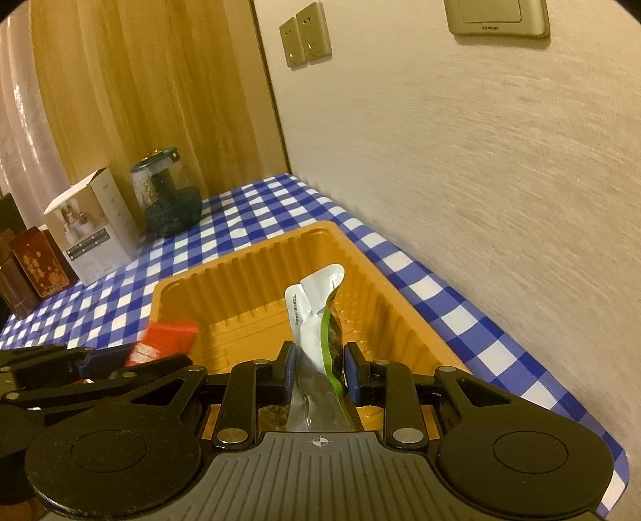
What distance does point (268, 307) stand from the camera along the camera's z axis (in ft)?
1.09

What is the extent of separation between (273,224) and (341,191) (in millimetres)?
126

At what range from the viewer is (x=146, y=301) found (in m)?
0.39

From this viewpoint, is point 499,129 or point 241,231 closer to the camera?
point 499,129

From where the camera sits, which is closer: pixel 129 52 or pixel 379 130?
pixel 379 130

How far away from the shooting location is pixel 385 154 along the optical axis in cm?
32.7

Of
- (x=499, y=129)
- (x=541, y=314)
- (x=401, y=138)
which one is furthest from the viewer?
(x=401, y=138)

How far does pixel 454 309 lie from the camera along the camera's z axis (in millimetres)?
276

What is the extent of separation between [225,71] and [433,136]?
20.19 inches

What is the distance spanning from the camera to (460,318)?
0.873 feet

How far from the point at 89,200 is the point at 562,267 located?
0.65 m

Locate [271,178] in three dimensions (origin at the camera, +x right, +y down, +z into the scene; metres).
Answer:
(-0.110, -0.234, 0.682)

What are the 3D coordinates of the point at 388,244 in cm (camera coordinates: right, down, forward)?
(9.0, -4.1, 38.0)

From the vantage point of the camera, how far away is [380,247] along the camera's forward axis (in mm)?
379

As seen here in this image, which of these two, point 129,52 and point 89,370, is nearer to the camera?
point 89,370

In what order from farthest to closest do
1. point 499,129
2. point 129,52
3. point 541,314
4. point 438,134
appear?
point 129,52
point 438,134
point 541,314
point 499,129

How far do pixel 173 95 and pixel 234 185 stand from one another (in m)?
0.26

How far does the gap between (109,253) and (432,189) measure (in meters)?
0.56

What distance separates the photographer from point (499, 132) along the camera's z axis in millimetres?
172

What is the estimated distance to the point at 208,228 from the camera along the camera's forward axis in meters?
0.54

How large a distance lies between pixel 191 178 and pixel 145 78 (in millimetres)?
260

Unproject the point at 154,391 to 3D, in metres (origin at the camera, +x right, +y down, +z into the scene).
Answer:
(-0.047, 0.033, 0.072)

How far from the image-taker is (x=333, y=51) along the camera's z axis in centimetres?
31.0
